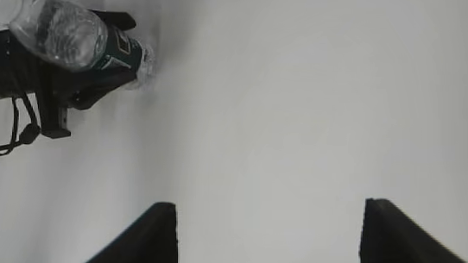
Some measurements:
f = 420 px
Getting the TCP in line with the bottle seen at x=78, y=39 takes 15.8 cm to the left and 0.4 cm up.
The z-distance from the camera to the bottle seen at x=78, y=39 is 36.3 cm.
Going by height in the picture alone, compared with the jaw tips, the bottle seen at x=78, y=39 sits higher.
